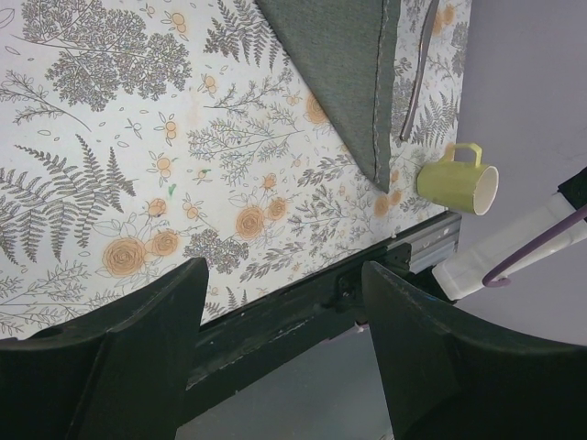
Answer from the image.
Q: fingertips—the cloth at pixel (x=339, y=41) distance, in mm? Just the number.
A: 394
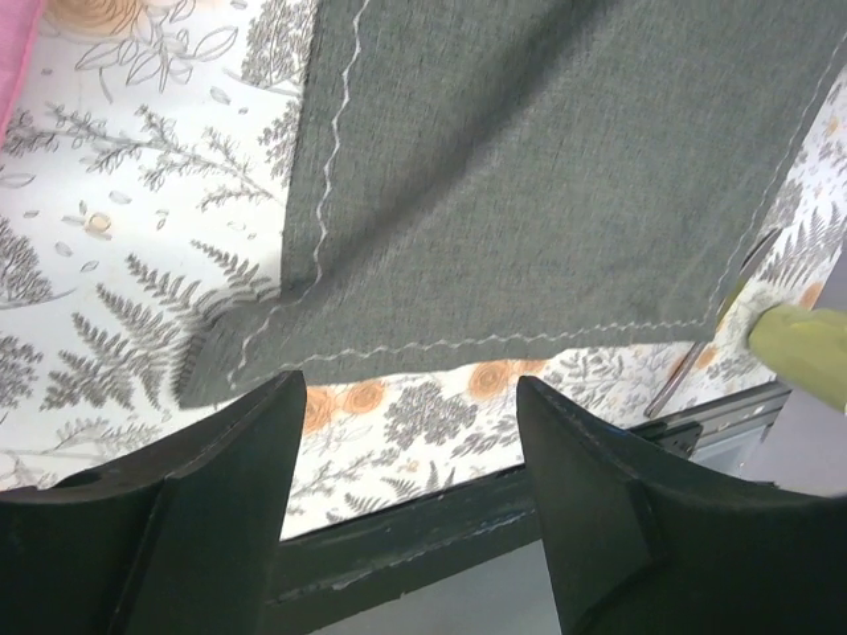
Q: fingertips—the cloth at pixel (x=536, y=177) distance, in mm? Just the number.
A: 225
